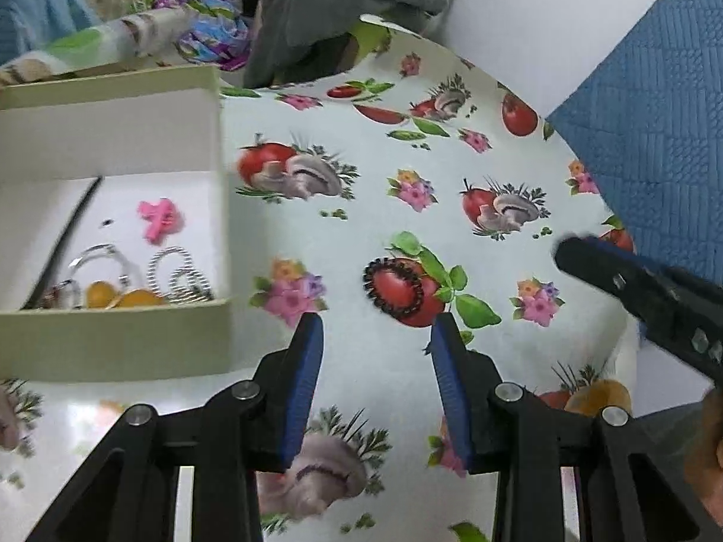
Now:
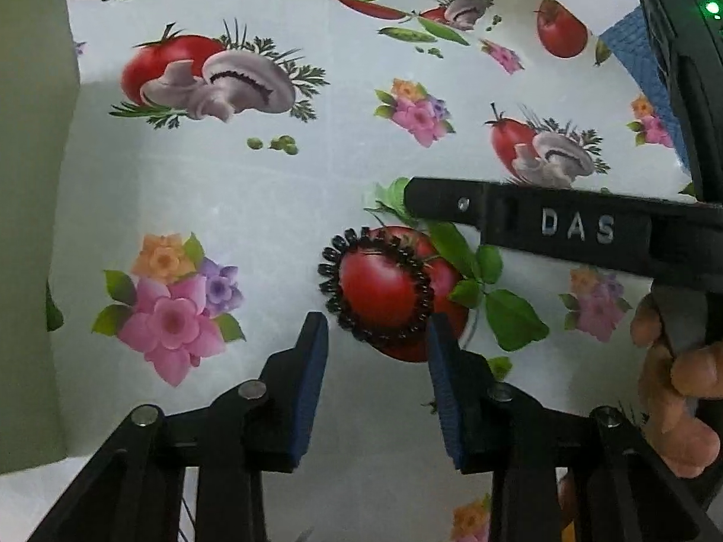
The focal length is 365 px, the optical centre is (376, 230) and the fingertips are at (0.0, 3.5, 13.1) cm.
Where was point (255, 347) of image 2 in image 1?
[334, 314]
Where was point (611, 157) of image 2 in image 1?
[552, 206]
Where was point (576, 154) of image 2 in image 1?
[526, 207]
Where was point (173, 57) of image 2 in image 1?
[266, 158]
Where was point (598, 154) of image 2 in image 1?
[542, 205]
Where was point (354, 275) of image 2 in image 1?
[381, 282]
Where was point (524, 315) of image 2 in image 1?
[483, 309]
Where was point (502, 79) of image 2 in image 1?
[473, 158]
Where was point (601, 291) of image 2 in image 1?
[542, 294]
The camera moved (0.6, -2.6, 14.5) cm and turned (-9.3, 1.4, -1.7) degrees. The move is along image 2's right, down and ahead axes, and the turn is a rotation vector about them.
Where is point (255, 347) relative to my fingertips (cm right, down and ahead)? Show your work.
In image 1: (334, 314)
Lens distortion: small
Corrected for the turn = (334, 314) rotated by (9.3, -1.4, 1.7) degrees = (324, 252)
Shift in y = 252 - 347 = -95 px
Pixels from centre = 252 - 230 = 22 px
Depth = (focal length * move down - pixels from centre * move ahead) / shift = (365 * (-2.6) - 22 * 14.5) / (-95) = (-949 - 319) / (-95) = -1268 / (-95) = 13.3 cm
Right of the camera ≈ -4.8 cm
Down from the camera ≈ 4.6 cm
From the fingertips = (right, down, depth) - fingertips = (-4.8, 4.6, 13.3) - (0.0, 3.5, 13.1) = (-4.8, 1.1, 0.2) cm
Between the fingers? maybe
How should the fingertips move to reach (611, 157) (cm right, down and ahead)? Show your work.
In image 1: (552, 206)
Lens distortion: too large to triangulate
Depth by eye ≈ 25.8 cm
Right of the camera ≈ 19.9 cm
Down from the camera ≈ -6.1 cm
From the fingertips = (right, down, depth) - fingertips = (19.9, -6.1, 25.8) - (0.0, 3.5, 13.1) = (19.9, -9.6, 12.7) cm
Between the fingers? no
